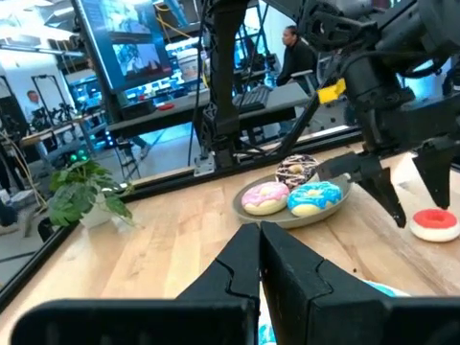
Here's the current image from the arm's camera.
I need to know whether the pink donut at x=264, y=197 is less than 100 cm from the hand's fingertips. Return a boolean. true
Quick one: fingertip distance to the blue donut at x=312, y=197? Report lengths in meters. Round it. 0.37 m
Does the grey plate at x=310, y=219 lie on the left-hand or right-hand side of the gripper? right
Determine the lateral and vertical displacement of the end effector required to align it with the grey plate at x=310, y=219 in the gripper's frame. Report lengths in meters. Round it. right by 0.11 m, then down by 0.16 m
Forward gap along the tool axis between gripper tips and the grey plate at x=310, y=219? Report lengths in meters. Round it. 0.30 m
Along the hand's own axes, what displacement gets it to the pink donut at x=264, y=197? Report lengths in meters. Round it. right by 0.05 m, then down by 0.15 m, then forward by 0.37 m
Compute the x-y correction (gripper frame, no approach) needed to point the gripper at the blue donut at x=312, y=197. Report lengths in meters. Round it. right by 0.12 m, then down by 0.13 m
